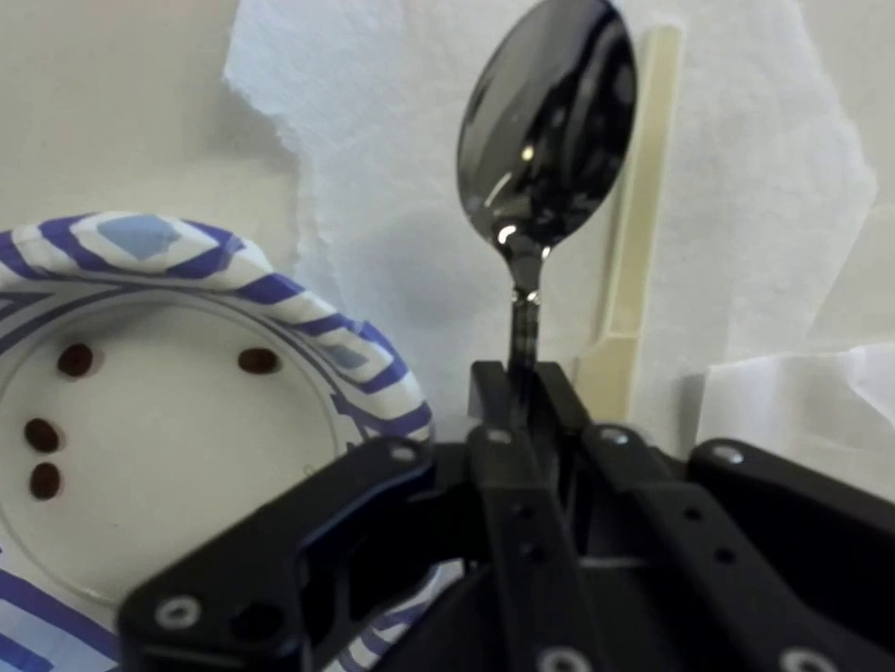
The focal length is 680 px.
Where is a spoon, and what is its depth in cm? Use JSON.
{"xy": [547, 119], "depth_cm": 14.1}
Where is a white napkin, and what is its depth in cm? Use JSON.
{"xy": [862, 412], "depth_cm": 21.3}
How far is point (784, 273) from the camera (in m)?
0.197
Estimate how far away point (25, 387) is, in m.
0.190
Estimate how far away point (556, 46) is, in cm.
13.8
